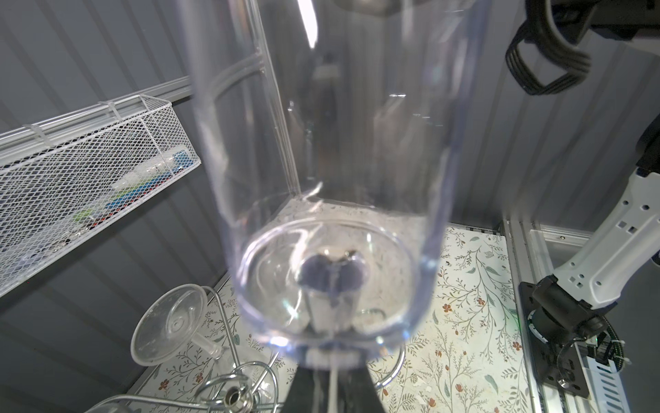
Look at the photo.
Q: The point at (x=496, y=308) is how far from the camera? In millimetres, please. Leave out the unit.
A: 509
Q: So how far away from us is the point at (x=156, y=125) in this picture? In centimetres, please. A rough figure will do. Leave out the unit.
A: 38
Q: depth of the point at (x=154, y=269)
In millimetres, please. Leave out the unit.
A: 522
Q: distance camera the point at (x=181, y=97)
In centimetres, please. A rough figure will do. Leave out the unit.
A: 50
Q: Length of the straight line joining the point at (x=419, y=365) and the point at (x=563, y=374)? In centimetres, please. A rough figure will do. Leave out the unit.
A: 24
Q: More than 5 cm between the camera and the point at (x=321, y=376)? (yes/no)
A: yes
